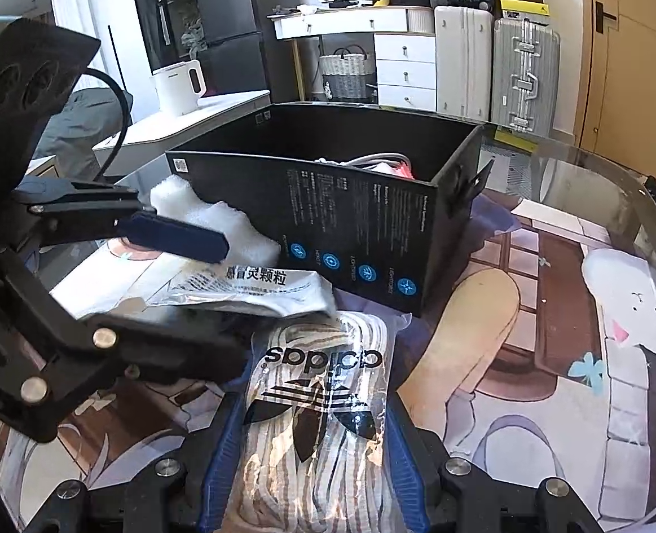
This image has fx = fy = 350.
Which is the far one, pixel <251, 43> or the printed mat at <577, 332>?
Pixel <251, 43> is farther.
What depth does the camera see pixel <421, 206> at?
13.6 cm from the camera.
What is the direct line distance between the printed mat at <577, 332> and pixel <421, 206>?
They're about 12.1 cm apart.
